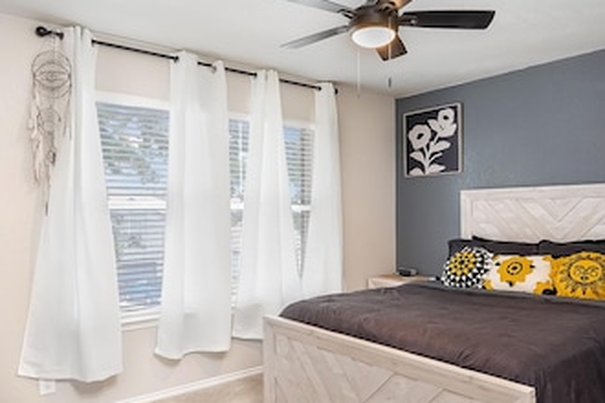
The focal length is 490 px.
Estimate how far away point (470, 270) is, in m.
3.467
